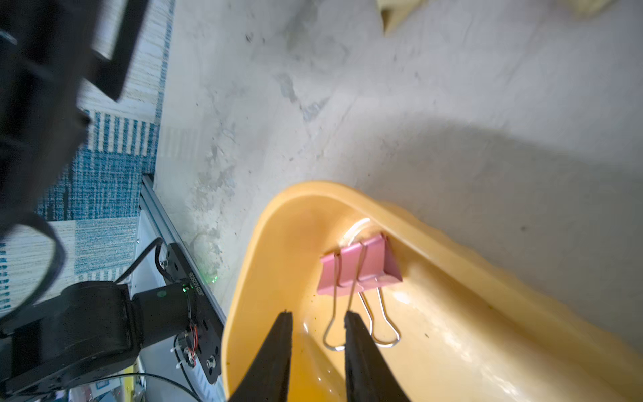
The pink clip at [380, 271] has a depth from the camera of 12.2 cm.
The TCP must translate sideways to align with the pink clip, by 3.3 cm right.
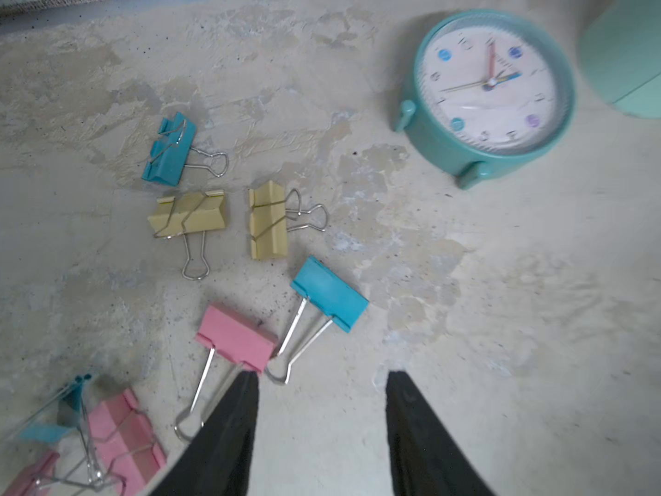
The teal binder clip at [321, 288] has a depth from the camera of 21.1 cm.
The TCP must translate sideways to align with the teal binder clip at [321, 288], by 0.2 cm left.
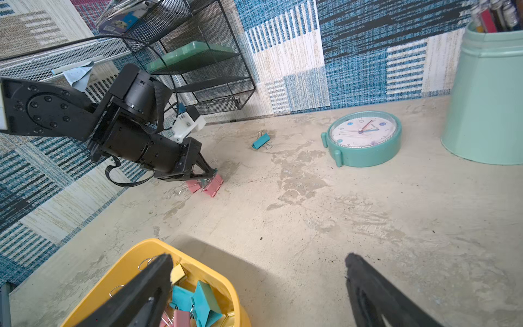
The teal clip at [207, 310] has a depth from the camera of 21.7 cm.
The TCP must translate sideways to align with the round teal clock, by 19.0 cm right.
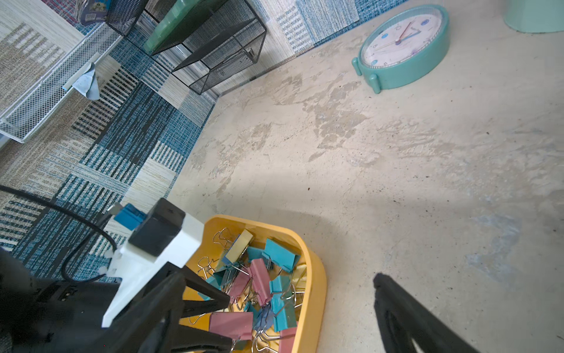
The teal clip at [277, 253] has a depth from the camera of 28.5 cm.
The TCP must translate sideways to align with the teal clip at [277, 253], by 0.4 cm left.
